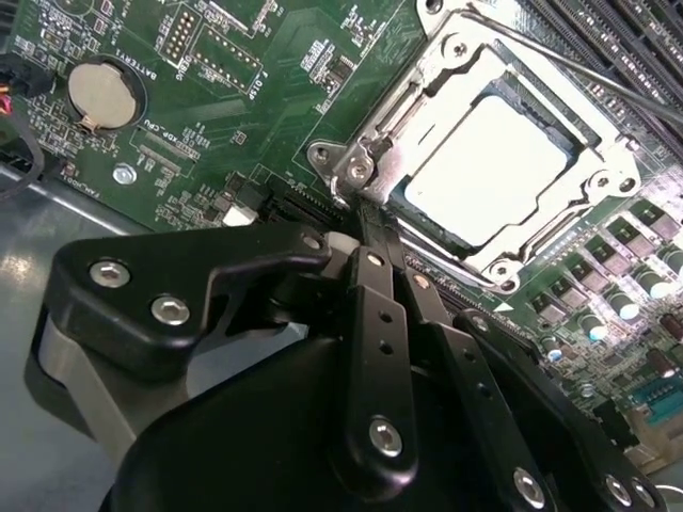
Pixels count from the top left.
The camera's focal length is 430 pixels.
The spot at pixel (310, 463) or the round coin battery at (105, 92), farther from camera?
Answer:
round coin battery at (105, 92)
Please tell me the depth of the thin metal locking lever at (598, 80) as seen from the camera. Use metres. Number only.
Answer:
0.129
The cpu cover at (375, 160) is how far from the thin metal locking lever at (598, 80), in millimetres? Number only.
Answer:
73
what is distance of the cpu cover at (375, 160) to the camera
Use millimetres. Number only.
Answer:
139
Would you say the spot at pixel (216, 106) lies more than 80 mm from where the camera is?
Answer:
Yes
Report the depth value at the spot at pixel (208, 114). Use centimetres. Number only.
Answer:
13.7
